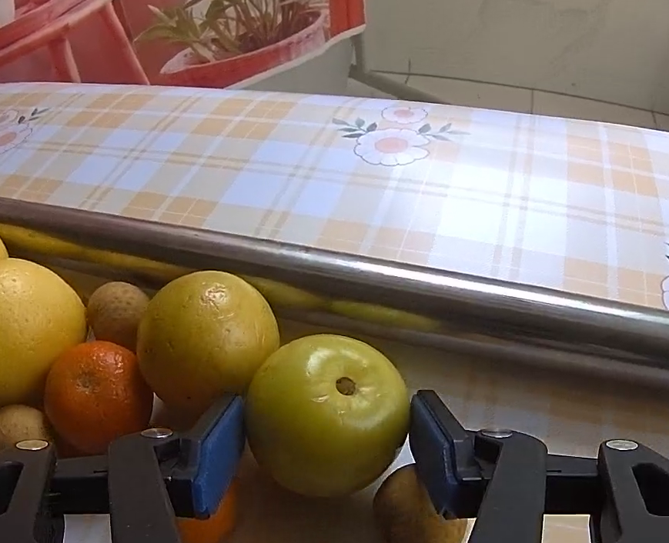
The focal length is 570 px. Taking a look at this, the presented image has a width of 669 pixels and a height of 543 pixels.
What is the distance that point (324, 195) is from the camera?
0.27 m

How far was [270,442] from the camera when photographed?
129 mm

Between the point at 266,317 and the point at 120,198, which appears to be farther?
the point at 120,198

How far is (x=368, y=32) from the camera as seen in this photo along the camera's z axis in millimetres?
1226

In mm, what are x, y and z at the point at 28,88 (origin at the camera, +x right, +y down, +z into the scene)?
(-258, -155, 420)

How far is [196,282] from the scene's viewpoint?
17.0cm

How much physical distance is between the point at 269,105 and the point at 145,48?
0.59 m

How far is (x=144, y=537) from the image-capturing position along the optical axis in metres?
0.07

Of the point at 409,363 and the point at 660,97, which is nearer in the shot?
the point at 409,363

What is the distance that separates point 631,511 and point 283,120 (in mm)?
292

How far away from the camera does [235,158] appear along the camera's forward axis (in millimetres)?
299

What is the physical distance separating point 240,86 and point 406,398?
913 millimetres

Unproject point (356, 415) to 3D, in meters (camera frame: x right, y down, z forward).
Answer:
(0.005, 0.032, 0.126)

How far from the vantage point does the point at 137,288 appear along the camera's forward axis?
0.729ft

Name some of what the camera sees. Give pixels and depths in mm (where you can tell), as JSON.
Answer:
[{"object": "brown fruit", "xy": [416, 514], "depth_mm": 134}, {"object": "small orange", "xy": [216, 524]}]

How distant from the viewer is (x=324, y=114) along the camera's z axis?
0.33m

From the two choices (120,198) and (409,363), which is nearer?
(409,363)

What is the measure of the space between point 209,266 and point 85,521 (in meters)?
0.10
